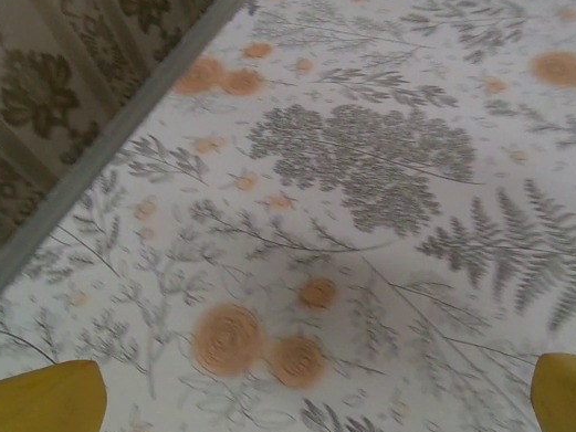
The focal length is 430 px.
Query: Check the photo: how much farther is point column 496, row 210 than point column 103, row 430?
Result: about 36 mm
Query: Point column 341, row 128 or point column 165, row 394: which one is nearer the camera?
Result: point column 165, row 394
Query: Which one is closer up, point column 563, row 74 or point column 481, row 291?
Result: point column 481, row 291
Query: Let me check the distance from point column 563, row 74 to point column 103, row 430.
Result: about 376 mm
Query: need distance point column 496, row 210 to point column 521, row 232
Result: about 19 mm
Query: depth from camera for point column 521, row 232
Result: about 246 mm
